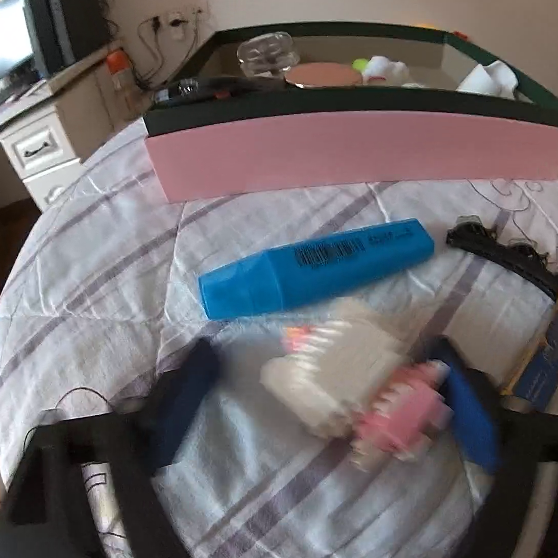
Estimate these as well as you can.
**Question:** Out of the small blue-and-gold box located at (553,355) and the pink box located at (359,161), which one is the farther away?
**Answer:** the pink box

**Question:** Looking at this photo, what's the depth of the white-and-pink brick toy?
**Answer:** roughly 83 mm

**Question:** Quick check: width of the blue highlighter?
**Answer:** roughly 25 mm

**Question:** Depth estimate for the black toothed hair clip, please.
**Answer:** roughly 127 mm

